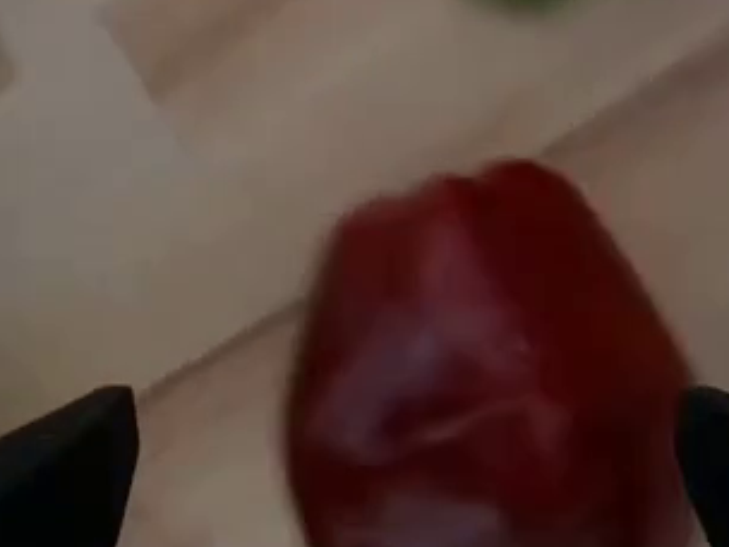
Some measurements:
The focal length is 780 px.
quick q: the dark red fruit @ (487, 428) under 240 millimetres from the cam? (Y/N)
Y
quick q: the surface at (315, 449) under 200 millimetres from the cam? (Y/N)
Y
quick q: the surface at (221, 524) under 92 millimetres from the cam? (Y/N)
N
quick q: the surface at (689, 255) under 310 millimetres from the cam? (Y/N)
Y
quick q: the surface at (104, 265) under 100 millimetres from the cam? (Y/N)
N
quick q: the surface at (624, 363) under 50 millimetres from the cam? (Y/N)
N
